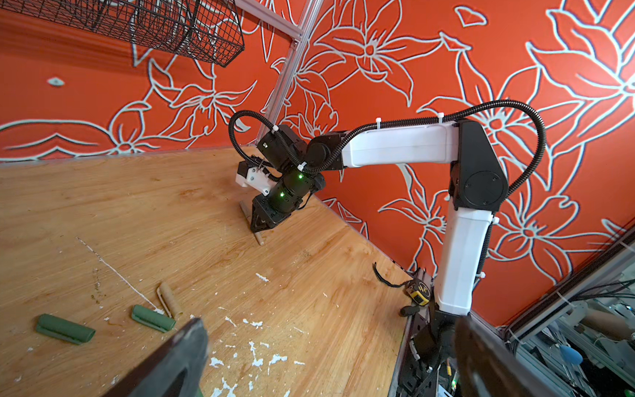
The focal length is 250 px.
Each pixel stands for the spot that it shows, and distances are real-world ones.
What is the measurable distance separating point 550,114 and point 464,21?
298 mm

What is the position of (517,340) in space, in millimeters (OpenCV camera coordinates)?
(568, 378, 696)

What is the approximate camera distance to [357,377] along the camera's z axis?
42.5 centimetres

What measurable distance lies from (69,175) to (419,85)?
2.699ft

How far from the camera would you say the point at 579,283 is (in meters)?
0.592

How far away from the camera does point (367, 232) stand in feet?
2.867

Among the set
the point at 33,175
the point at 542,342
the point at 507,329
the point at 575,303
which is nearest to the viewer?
the point at 33,175

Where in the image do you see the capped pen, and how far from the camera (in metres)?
[260, 240], 0.563 metres

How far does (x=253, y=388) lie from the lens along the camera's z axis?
34.7 centimetres

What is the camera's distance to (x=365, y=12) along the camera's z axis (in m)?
0.708

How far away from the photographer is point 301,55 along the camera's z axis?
83.5 centimetres

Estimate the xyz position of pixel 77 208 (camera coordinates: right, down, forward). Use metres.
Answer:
(-0.404, 0.015, 0.427)

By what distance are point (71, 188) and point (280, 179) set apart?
36.7 centimetres

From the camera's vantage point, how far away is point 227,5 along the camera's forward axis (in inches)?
21.57

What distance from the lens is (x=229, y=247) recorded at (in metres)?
0.513

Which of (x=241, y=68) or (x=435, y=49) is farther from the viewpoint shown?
(x=241, y=68)

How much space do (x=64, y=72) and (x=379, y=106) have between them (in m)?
0.709
